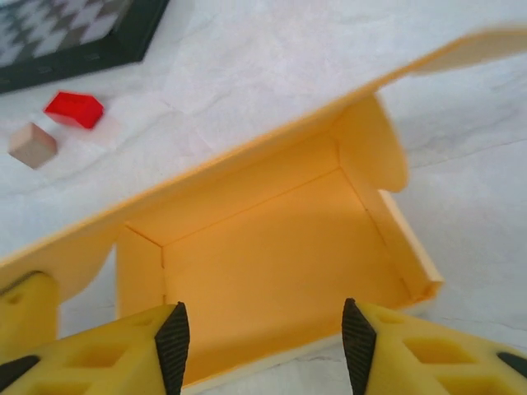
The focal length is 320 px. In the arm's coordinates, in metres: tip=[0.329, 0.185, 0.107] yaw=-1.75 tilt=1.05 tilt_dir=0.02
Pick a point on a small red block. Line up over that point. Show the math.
Small red block: at (70, 109)
Where the gripper would land: (323, 355)
Error right in the picture ~ -0.236 m
Error up in the picture ~ 0.243 m
Picture right, in the arm's axes = (cos(yaw), sin(yaw)) = (cos(-1.75), sin(-1.75)) = (-0.178, -0.984)
Picture up, in the arm's axes = (-sin(yaw), cos(yaw)) = (0.984, -0.178)
Move = error right * picture right + error up * picture up = -0.236 * (-0.178, -0.984) + 0.243 * (0.984, -0.178) = (0.281, 0.189) m
New position = tip + move = (0.329, 0.185) + (0.281, 0.189) = (0.610, 0.374) m
Distance to move = sqrt(0.281**2 + 0.189**2) = 0.339 m
Lined up before moving (within 0.02 m)? 0.339 >= 0.02, so no
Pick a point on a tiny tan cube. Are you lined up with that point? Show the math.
Tiny tan cube: at (31, 146)
Where the gripper would land: (323, 355)
Error right in the picture ~ -0.268 m
Error up in the picture ~ 0.199 m
Picture right, in the arm's axes = (cos(yaw), sin(yaw)) = (cos(-1.75), sin(-1.75)) = (-0.178, -0.984)
Picture up, in the arm's axes = (-sin(yaw), cos(yaw)) = (0.984, -0.178)
Move = error right * picture right + error up * picture up = -0.268 * (-0.178, -0.984) + 0.199 * (0.984, -0.178) = (0.244, 0.228) m
New position = tip + move = (0.329, 0.185) + (0.244, 0.228) = (0.573, 0.413) m
Distance to move = sqrt(0.244**2 + 0.228**2) = 0.334 m
Lined up (within 0.02 m)? 0.334 >= 0.02, so no
